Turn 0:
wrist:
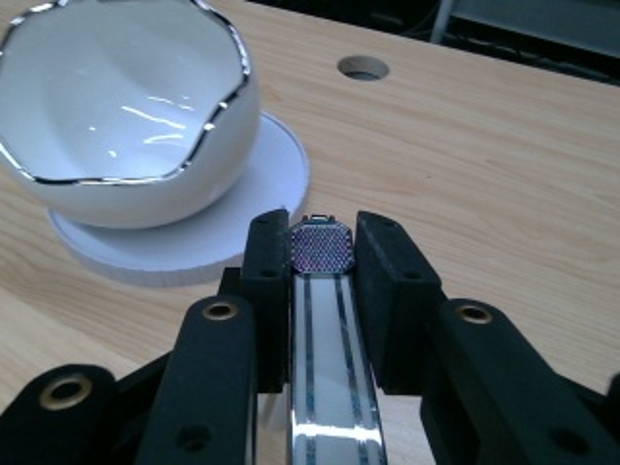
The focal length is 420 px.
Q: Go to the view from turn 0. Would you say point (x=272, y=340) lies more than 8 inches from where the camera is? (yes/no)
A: No
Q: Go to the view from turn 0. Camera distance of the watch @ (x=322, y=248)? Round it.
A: Approximately 4 inches.
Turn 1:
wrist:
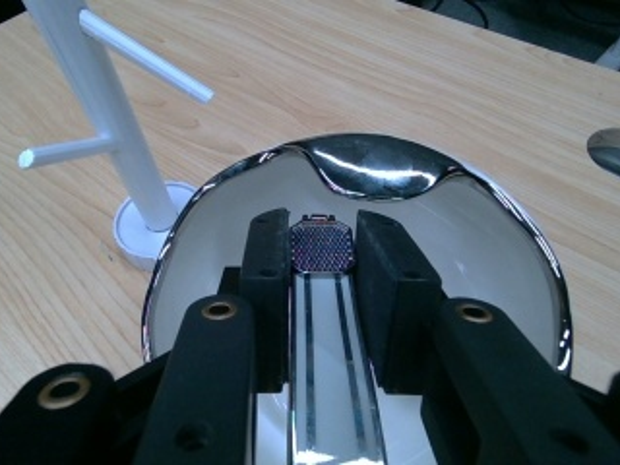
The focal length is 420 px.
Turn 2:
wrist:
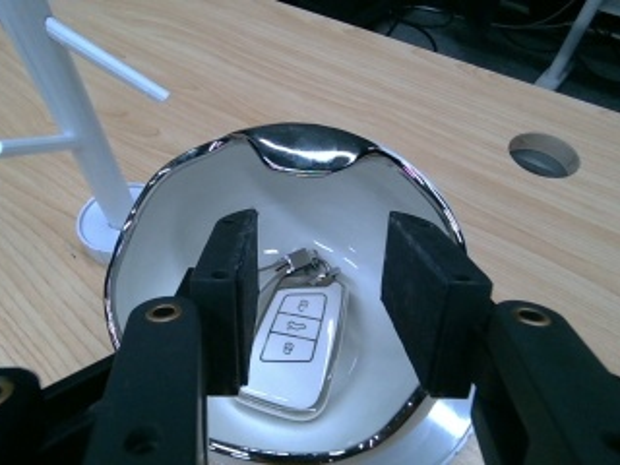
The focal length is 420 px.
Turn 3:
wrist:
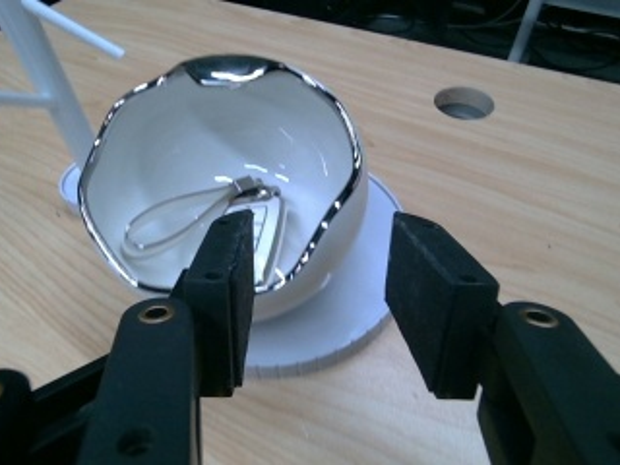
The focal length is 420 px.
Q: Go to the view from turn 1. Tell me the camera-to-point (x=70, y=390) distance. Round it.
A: The camera is 2 inches from point (x=70, y=390).
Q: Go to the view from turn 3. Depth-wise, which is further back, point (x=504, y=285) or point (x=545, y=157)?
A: Point (x=545, y=157) is further away.
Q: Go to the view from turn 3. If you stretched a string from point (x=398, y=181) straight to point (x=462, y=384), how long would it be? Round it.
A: ~9 inches
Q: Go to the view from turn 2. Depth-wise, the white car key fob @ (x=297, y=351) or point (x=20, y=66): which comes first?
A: It's the white car key fob @ (x=297, y=351).
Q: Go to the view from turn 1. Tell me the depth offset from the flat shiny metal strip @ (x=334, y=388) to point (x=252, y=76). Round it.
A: Around 11 inches deeper.
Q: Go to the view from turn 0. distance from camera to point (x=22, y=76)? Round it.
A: About 8 inches from the camera.
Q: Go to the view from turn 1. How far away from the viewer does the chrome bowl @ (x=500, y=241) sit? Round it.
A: The depth is 5 inches.
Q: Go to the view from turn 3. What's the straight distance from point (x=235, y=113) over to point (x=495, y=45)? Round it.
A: Somewhere around 72 inches.
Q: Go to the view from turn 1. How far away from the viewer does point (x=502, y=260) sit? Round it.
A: 6 inches or so.
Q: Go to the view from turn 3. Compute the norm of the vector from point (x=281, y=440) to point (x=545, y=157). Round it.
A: Straight line: 11 inches.
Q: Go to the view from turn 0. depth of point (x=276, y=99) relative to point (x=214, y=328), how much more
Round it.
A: Point (x=276, y=99) is farther by 11 inches.
